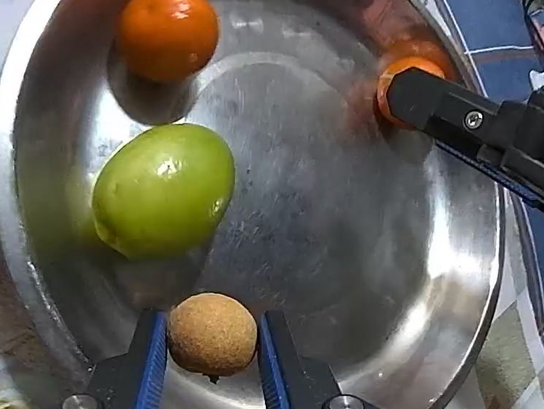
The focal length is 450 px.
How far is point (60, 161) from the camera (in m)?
0.14
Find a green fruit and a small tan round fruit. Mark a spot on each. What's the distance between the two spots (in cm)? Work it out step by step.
Green fruit: pixel (164, 188), depth ≈ 12.9 cm
Small tan round fruit: pixel (208, 327), depth ≈ 11.3 cm
Offset across the image ≈ 3.8 cm
Depth offset = 12.9 - 11.3 = 1.6 cm
Total distance = √(offset across the image² + depth offset²) = √(3.8² + 1.6²) = 4.1 cm
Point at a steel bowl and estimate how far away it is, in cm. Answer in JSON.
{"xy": [354, 228], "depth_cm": 19.6}
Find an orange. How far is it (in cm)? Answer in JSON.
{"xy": [168, 28], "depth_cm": 14.1}
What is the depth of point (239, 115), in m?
0.18
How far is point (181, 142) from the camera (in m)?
0.14
